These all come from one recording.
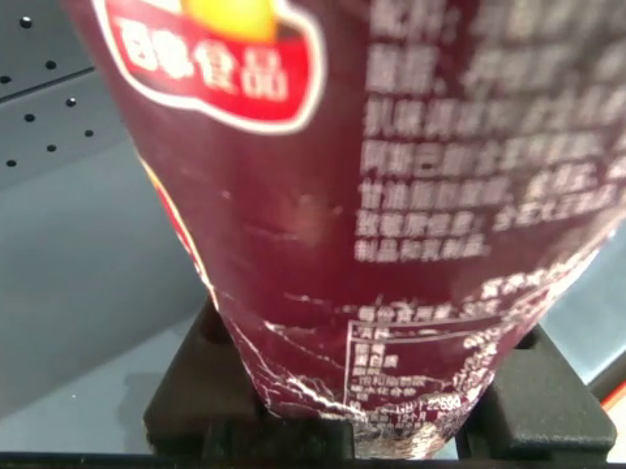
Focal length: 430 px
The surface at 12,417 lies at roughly 18.8 centimetres from the camera.
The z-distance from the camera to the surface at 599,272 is 23.2 centimetres.
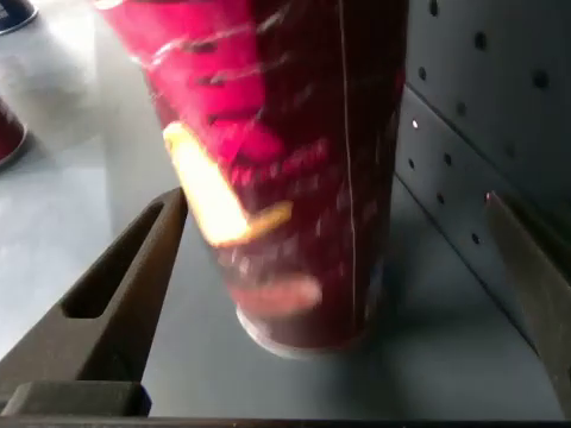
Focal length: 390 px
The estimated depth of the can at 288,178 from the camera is 8.6 centimetres.
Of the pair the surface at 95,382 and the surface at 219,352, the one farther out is the surface at 219,352.
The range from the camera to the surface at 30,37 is 40.0 centimetres.
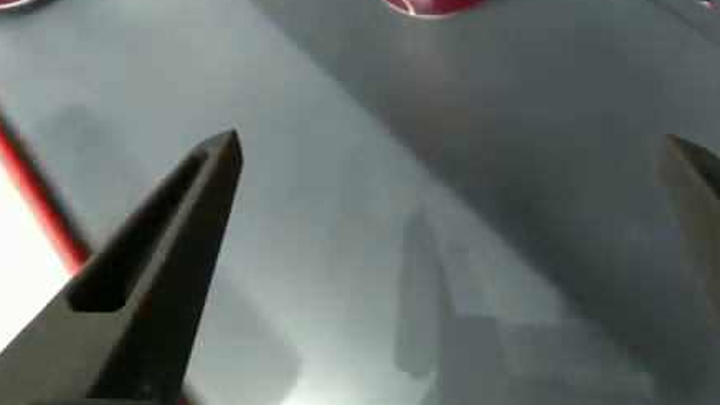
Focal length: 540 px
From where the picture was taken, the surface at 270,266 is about 25.6 centimetres away.
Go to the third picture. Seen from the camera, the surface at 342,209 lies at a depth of 26.3 centimetres.
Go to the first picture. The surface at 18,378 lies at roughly 19.8 centimetres from the camera.
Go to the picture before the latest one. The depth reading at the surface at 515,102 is 10.7 centimetres.
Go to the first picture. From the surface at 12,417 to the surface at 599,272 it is 30.3 centimetres.
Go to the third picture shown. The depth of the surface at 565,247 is 24.2 centimetres.
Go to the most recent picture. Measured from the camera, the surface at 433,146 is 26.9 centimetres away.
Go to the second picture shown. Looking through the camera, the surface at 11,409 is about 6.1 centimetres away.
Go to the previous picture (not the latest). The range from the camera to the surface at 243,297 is 12.9 centimetres.
